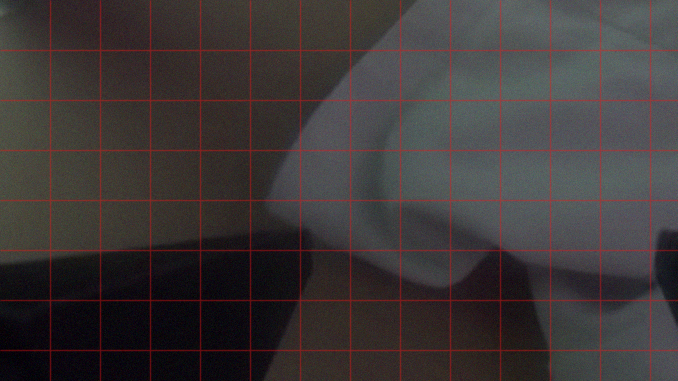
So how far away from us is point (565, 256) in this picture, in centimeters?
18.6
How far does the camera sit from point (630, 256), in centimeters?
17.6
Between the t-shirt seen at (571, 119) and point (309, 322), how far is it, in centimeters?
12.3
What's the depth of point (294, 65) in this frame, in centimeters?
24.5
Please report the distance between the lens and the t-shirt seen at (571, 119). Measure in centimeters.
18.9
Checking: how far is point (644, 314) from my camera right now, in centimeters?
18.6
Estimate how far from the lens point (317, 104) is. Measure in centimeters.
23.7
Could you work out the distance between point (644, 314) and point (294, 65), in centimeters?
17.6
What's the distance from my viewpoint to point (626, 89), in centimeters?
18.3
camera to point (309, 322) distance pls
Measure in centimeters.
21.1
